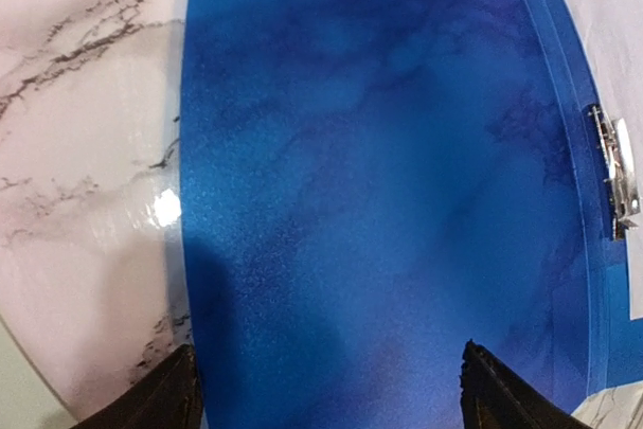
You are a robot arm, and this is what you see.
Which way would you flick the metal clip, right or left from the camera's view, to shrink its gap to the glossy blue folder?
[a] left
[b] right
[a] left
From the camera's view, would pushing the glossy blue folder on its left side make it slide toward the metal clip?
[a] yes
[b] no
[a] yes
